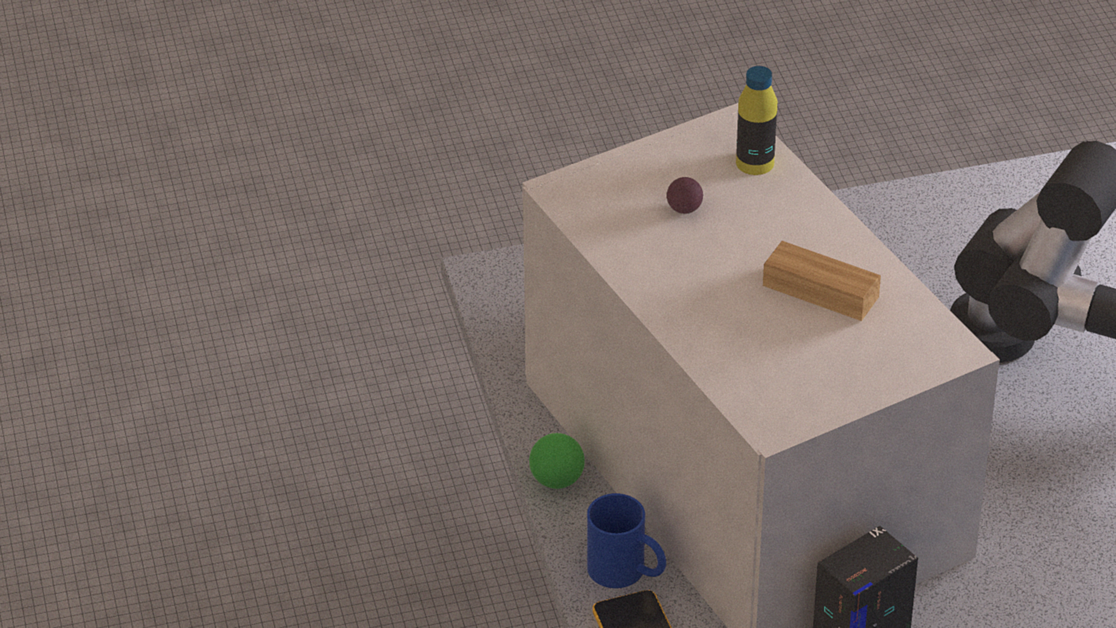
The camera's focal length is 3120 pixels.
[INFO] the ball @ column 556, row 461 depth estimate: 3.70 metres.
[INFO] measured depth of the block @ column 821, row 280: 3.49 metres.
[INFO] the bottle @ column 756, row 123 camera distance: 3.63 metres.
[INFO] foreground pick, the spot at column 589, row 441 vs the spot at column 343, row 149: The spot at column 589, row 441.
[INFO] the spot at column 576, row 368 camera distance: 3.71 metres.
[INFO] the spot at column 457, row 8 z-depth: 5.74 metres.
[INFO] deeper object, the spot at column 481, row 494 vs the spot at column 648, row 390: The spot at column 481, row 494.
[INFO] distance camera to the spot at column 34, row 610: 4.64 metres.
